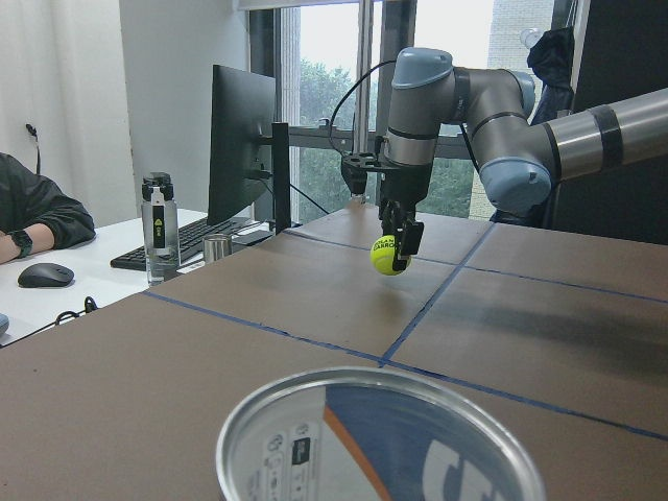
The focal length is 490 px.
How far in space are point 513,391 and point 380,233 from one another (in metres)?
0.636

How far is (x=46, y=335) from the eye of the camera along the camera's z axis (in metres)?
0.604

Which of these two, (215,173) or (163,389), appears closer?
(163,389)

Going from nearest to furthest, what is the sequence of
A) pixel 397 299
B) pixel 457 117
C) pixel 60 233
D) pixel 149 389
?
pixel 149 389 → pixel 457 117 → pixel 397 299 → pixel 60 233

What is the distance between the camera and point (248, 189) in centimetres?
118.4

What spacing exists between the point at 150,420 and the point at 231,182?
2.245ft

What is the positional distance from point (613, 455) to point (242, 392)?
351 mm

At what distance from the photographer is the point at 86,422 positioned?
448 millimetres

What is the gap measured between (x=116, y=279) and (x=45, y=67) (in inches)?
70.03

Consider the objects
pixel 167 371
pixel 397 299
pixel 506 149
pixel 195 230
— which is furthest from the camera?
pixel 195 230

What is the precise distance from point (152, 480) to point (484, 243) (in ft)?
2.795

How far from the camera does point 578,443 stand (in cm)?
44.1

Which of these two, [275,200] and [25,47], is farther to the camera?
[25,47]

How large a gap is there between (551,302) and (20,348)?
2.418ft

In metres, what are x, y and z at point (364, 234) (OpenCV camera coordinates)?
(0.069, -0.043, 1.104)

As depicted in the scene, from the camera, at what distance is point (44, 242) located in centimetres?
121.1

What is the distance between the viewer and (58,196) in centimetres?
131.3

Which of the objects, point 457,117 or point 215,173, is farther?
point 215,173

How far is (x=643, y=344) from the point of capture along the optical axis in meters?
0.632

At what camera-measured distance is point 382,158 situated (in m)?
0.687

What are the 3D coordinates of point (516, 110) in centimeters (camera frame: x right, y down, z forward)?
(22.9, -18.1, 61.3)

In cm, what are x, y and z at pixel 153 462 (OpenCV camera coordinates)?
(-15.0, 17.4, 40.2)

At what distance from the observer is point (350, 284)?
31.63 inches
